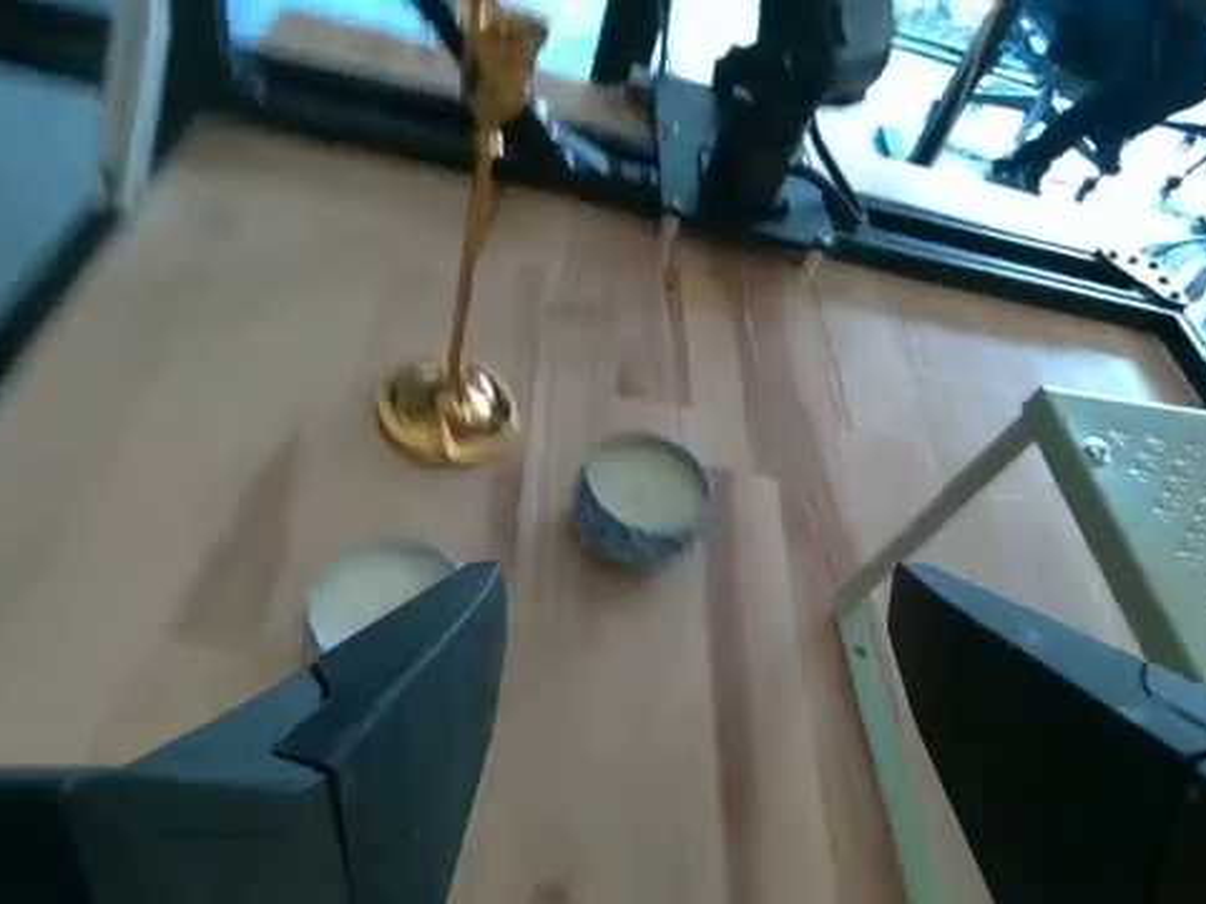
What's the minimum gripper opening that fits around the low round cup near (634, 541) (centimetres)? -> 5.9 cm.
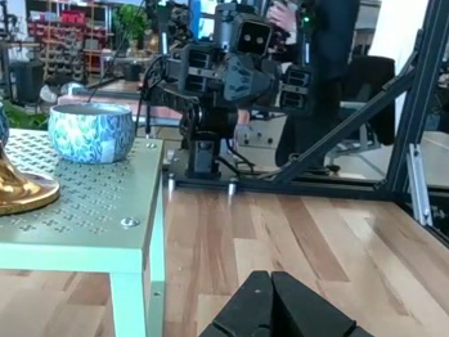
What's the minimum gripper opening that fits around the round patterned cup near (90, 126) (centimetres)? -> 5.9 cm.
